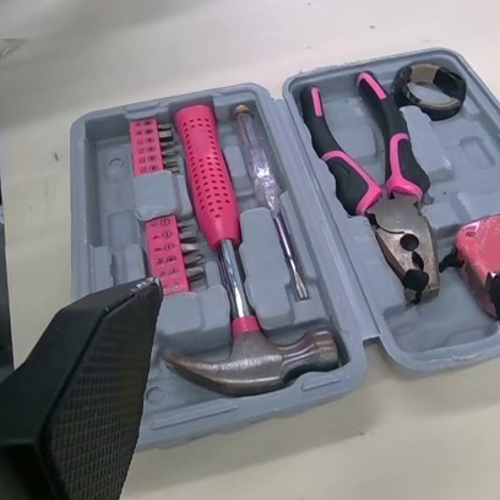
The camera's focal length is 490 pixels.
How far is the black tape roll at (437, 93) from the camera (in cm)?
29.7
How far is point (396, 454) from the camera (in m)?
0.197
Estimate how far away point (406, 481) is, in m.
0.191
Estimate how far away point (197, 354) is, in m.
0.213
